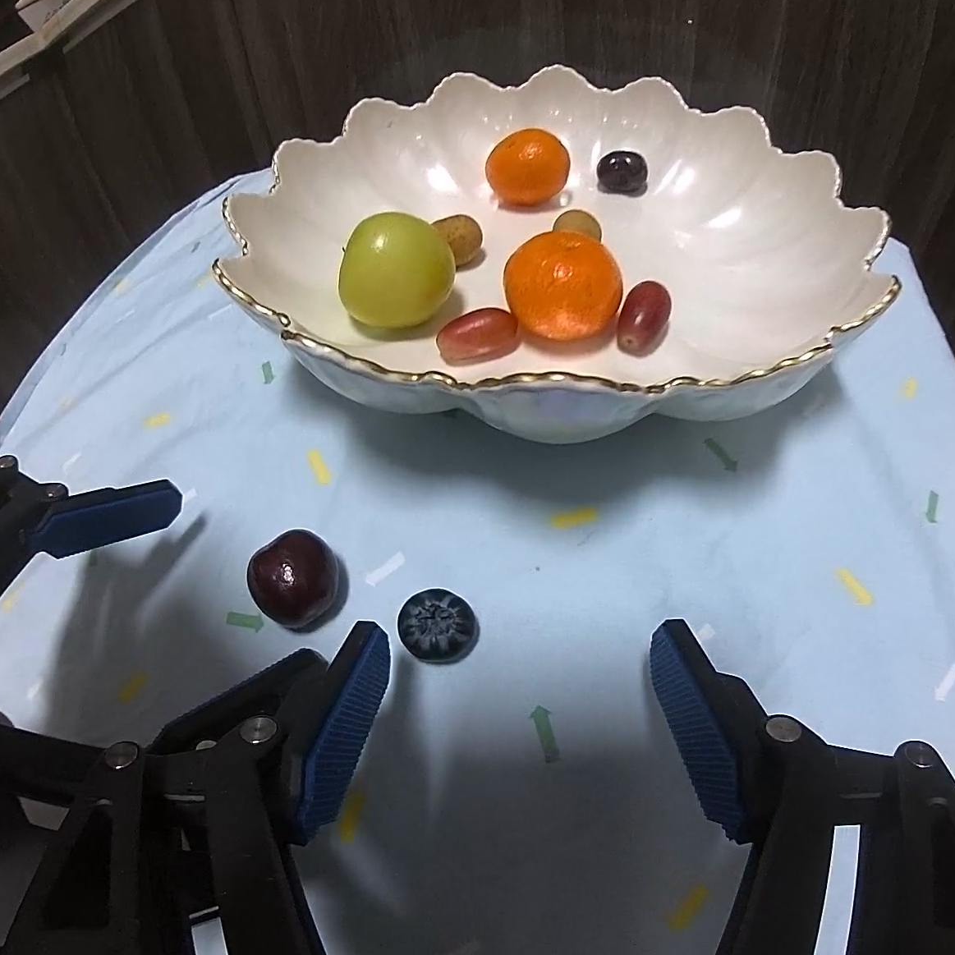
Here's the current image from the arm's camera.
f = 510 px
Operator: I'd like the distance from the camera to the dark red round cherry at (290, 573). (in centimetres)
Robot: About 13.4 cm
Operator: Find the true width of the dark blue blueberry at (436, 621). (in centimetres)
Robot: About 2.2 cm
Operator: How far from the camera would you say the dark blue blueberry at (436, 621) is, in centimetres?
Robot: About 13.5 cm
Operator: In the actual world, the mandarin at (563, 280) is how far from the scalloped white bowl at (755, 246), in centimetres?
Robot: About 12.2 cm
